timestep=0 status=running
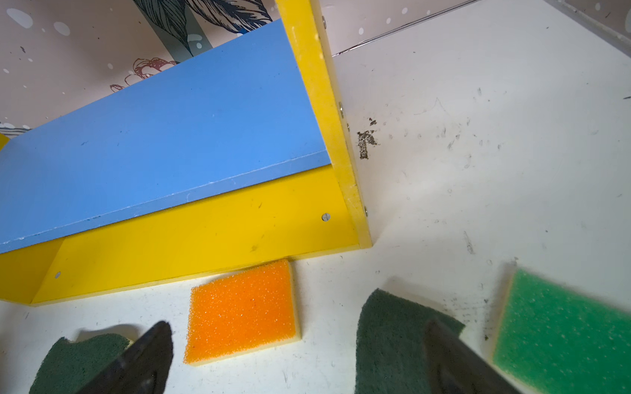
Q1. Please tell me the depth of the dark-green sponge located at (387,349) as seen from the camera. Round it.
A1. 20 centimetres

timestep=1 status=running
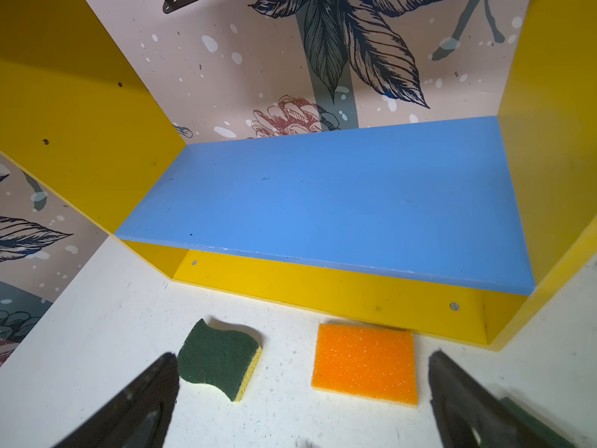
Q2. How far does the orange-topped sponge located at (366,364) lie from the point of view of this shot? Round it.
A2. 29 centimetres

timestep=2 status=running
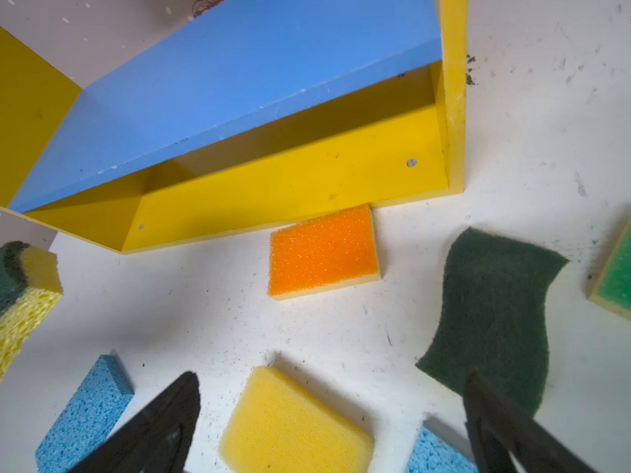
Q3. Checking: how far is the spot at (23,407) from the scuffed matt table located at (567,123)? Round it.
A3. 76 centimetres

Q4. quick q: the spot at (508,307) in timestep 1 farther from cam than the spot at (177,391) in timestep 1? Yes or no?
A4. Yes

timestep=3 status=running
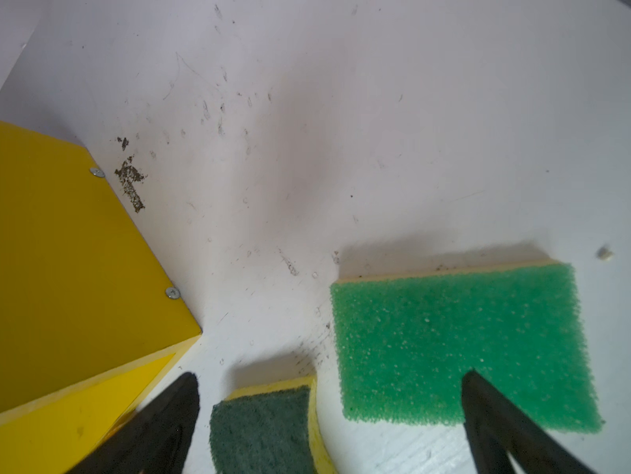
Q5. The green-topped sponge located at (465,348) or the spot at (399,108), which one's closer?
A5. The green-topped sponge located at (465,348)

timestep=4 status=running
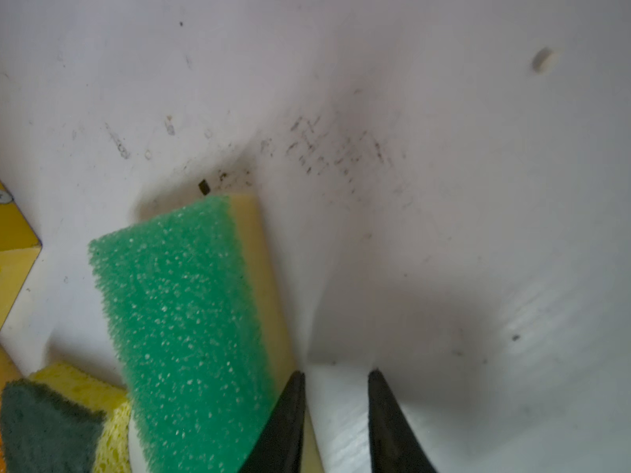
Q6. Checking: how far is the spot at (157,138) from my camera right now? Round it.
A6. 12 centimetres

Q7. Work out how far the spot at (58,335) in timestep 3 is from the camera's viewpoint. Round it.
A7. 14 centimetres

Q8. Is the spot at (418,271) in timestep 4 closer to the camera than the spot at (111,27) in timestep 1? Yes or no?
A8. Yes

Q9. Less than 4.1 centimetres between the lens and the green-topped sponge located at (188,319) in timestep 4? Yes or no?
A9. No

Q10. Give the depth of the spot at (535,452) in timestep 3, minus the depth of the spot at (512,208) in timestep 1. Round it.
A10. -15 centimetres

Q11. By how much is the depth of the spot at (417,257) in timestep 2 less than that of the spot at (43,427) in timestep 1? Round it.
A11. 15 centimetres

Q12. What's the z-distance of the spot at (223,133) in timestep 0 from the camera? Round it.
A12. 19 centimetres

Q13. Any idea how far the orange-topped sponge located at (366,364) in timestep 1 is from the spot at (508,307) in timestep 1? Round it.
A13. 15 centimetres

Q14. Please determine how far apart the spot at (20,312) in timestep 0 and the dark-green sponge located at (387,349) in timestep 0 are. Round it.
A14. 54 centimetres

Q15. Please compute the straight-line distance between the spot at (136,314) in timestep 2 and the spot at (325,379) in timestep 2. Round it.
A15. 30 centimetres

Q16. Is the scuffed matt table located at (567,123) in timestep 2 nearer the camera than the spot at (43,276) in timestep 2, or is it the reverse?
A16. The spot at (43,276) in timestep 2

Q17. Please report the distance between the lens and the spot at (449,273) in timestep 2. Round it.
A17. 20 centimetres

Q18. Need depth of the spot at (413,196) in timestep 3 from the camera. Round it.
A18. 16 centimetres

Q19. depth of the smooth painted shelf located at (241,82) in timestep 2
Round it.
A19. 21 centimetres

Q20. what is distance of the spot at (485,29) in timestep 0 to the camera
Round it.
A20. 38 centimetres

